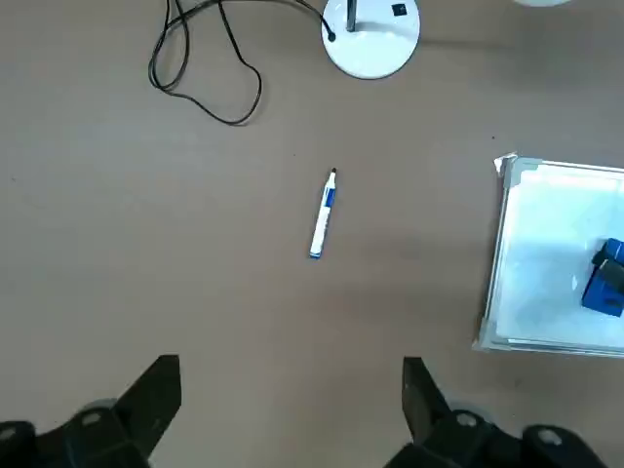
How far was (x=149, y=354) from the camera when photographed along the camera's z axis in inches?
23.07

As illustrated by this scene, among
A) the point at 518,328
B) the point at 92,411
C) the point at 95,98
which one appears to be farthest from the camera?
the point at 518,328

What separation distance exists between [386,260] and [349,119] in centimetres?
21.8

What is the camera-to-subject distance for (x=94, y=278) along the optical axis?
0.571m

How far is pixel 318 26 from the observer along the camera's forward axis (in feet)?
1.764

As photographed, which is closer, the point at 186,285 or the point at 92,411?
the point at 92,411

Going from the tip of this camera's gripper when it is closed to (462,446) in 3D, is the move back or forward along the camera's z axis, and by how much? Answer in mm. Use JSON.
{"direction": "back", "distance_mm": 71}

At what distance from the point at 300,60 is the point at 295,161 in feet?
0.470

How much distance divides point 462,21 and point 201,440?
0.750 m

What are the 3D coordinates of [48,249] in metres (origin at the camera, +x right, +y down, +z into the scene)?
(-0.400, 0.015, 0.565)

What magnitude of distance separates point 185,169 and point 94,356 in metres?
0.326

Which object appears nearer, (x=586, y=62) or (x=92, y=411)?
(x=92, y=411)

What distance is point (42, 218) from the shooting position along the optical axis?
0.559 m

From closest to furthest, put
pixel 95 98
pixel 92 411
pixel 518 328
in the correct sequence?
pixel 92 411
pixel 95 98
pixel 518 328

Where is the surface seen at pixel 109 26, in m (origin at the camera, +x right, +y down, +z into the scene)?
(-0.289, -0.302, 0.531)

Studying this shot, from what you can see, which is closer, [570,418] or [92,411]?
[92,411]

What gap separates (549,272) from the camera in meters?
0.578

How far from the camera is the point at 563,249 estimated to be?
57.5 cm

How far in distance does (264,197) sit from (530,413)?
1.810 ft

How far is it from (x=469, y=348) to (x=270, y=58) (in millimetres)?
534

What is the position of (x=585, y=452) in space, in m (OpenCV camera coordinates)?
(0.061, 0.048, 0.084)

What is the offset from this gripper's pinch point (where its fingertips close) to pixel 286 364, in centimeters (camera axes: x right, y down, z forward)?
(-3.5, 14.5, 43.6)

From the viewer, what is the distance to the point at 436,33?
54.1cm

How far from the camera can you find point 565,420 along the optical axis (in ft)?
2.011

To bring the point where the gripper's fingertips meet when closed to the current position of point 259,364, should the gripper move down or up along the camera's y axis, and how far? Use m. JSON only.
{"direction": "down", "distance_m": 0.145}

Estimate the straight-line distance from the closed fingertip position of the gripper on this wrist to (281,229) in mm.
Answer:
420

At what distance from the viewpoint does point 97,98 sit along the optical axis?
542mm
